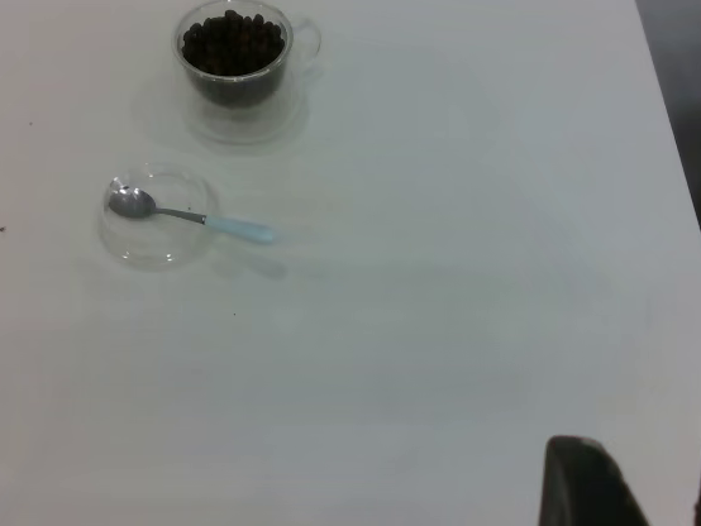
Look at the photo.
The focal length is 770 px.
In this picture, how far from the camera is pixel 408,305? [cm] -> Roughly 53.2 cm.
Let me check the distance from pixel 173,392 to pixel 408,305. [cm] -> 16.7 cm
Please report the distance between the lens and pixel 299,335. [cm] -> Its depth is about 51.8 cm.
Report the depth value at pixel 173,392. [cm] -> Close to 49.4 cm.
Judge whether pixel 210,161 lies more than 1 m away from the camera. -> no
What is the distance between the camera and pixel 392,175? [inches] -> Its depth is about 23.4 in.
